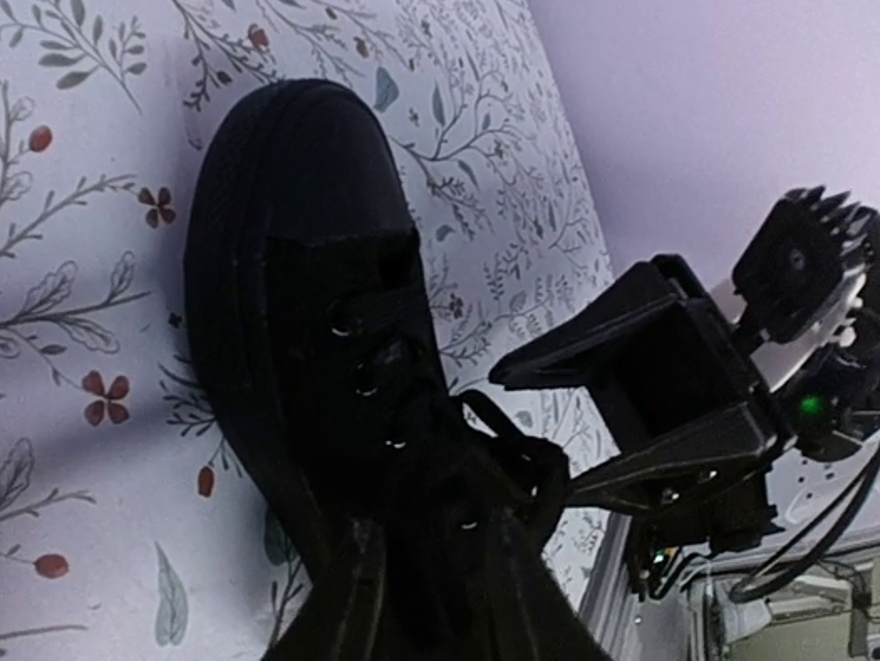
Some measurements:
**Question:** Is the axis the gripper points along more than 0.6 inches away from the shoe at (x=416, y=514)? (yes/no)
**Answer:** yes

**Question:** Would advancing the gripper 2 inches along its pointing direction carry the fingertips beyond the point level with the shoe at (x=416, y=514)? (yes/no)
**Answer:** yes

